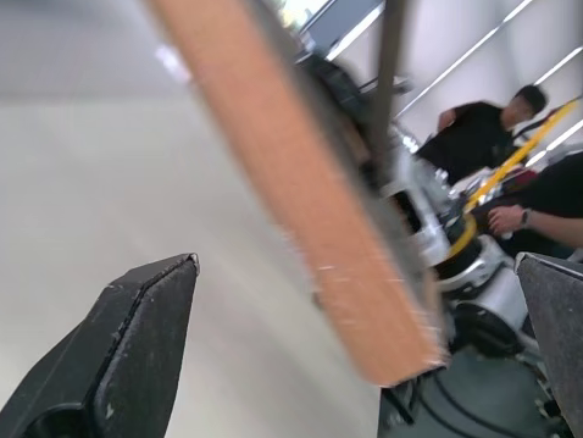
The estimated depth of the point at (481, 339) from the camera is 384 mm.
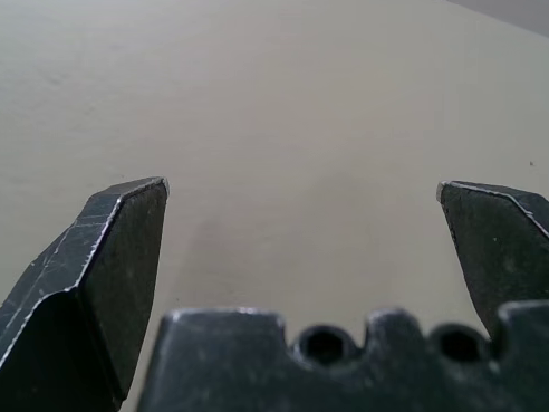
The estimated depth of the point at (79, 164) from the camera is 131 mm.
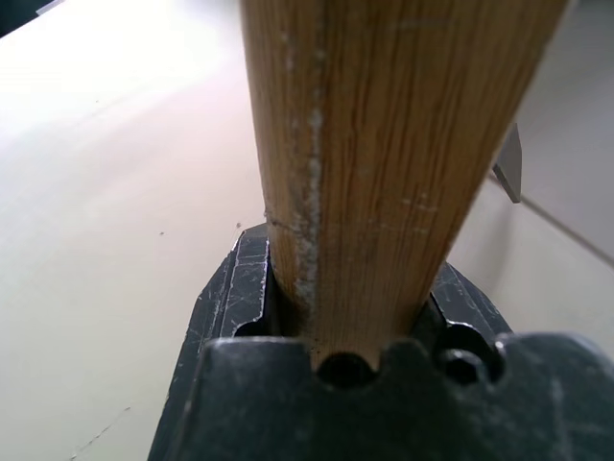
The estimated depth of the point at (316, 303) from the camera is 67 mm.
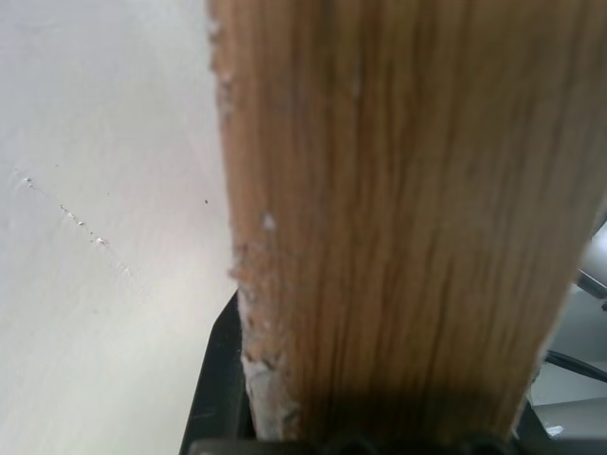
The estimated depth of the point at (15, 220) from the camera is 114 mm.
